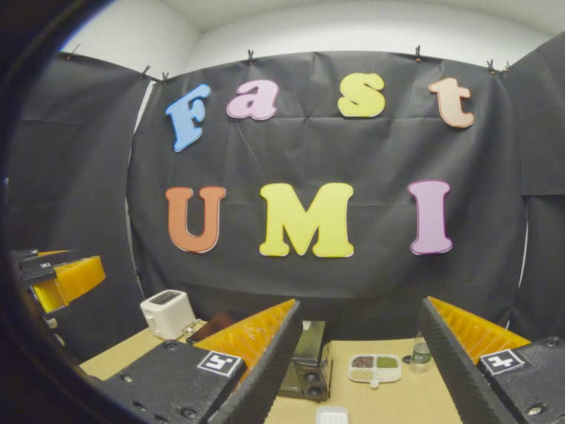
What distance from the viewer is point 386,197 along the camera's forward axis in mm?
778

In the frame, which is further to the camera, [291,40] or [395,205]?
[291,40]

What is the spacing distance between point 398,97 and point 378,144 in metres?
0.257

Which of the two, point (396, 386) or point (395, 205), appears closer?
point (396, 386)

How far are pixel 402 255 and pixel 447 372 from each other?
76.8 centimetres

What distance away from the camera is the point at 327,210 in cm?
84.2

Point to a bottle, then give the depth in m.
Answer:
(422, 354), 0.461 m

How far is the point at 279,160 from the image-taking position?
886 millimetres

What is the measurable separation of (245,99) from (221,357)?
1.052 m

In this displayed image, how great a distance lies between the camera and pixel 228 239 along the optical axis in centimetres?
92.6

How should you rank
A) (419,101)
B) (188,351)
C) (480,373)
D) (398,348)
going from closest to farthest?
(480,373) < (188,351) < (398,348) < (419,101)

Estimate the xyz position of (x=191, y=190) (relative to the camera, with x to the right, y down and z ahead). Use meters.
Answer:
(-0.400, -0.098, 0.979)

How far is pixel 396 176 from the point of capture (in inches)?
30.14

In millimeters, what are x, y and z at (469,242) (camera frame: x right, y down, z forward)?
(668, 137, 671)

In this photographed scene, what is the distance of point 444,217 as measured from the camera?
69.8 centimetres

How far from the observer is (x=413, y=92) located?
2.462 feet

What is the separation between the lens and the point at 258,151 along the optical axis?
90.6cm

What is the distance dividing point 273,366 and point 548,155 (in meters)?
0.981
